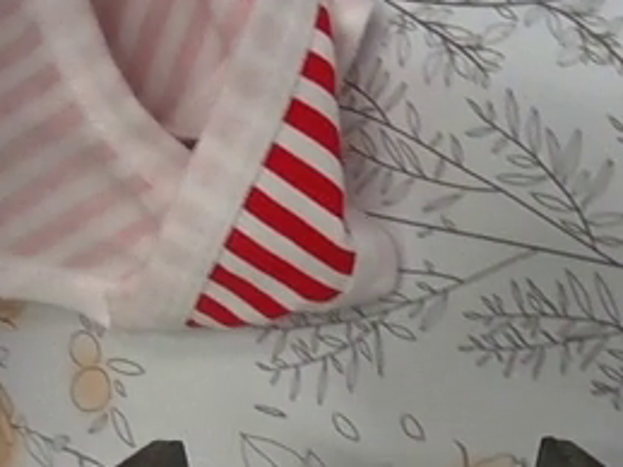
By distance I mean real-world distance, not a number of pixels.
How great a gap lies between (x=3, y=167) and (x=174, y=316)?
0.052m

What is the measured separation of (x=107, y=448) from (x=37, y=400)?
25 millimetres

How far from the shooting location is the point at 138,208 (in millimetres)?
208

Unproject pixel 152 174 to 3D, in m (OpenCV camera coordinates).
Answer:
(-0.033, -0.012, 0.204)

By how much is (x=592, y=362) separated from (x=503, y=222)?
3.2cm

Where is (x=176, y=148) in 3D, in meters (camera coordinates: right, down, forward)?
(-0.028, -0.018, 0.207)

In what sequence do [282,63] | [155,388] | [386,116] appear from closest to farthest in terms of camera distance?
[282,63], [386,116], [155,388]

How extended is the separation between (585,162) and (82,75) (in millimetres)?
104

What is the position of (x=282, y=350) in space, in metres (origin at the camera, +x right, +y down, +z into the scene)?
(-0.006, 0.026, 0.208)

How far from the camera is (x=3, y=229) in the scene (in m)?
0.218

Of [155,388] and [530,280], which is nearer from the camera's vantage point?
[530,280]

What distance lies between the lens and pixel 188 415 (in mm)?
220

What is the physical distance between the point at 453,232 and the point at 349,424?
0.152 feet

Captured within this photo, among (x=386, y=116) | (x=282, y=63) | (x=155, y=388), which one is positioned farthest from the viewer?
(x=155, y=388)

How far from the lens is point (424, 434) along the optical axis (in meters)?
0.190

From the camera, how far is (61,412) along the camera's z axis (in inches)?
9.42

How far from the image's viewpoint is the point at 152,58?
0.218 m

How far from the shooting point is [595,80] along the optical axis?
17.8cm

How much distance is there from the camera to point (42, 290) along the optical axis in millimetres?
221

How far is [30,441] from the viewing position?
0.244 m

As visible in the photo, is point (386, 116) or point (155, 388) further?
point (155, 388)

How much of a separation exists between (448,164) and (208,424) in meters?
0.081
